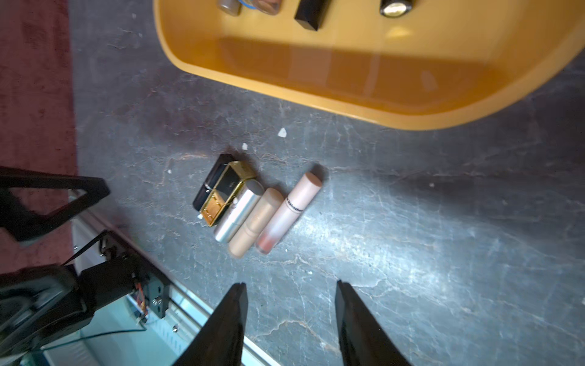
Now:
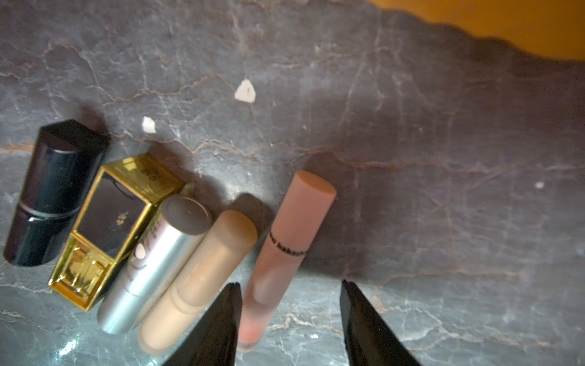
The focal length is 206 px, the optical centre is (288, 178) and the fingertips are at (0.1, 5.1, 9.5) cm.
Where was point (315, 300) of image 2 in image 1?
[310, 247]
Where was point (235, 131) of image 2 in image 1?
[277, 150]
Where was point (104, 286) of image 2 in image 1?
[219, 215]
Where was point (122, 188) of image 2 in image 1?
[233, 171]
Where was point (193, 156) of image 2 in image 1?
[259, 161]
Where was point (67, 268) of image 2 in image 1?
[208, 205]
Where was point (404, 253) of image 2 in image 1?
[357, 221]
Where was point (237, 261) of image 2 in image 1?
[272, 211]
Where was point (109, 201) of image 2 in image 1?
[228, 177]
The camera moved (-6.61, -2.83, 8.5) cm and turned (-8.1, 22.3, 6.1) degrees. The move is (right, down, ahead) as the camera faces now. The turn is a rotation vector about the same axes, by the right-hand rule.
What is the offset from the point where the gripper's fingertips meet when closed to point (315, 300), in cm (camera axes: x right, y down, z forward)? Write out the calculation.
Same point in image 1: (310, 247)
Lens distortion: small
Corrected for the turn = (310, 247) rotated by (8.1, -22.3, -6.1) degrees = (235, 219)
Shift in y = 219 - 300 = -81 px
Pixels from centre = 219 - 178 = 41 px
Depth = (focal length * move down - pixels from centre * move ahead) / shift = (206 * (-2.83) - 41 * 8.5) / (-81) = (-582.98 - 348.5) / (-81) = -931.48 / (-81) = 11.5 cm
Right of the camera: about 1.5 cm
Down from the camera: about 6.4 cm
Offset = (right, down, depth) - fingertips = (1.5, 6.4, 11.5) - (0.1, 5.1, 9.5) = (1.4, 1.3, 2.0) cm
Would closing now pinch that exact spot? no
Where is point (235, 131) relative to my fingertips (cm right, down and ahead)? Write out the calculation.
Same point in image 1: (277, 150)
Lens distortion: small
Corrected for the turn = (277, 150) rotated by (8.1, -22.3, -6.1) degrees = (183, 121)
Shift in x = 183 - 235 = -52 px
Pixels from centre = 183 - 288 = -105 px
Depth = (focal length * move right - pixels from centre * move ahead) / shift = (206 * (-6.61) - (-105) * 8.5) / (-52) = (-1361.66 - (-892.5)) / (-52) = -469.16 / (-52) = 9.0 cm
Right of the camera: about -2.3 cm
Down from the camera: about -1.9 cm
Offset = (right, down, depth) - fingertips = (-2.3, -1.9, 9.0) - (0.1, 5.1, 9.5) = (-2.4, -7.0, -0.5) cm
Would closing now pinch that exact spot? no
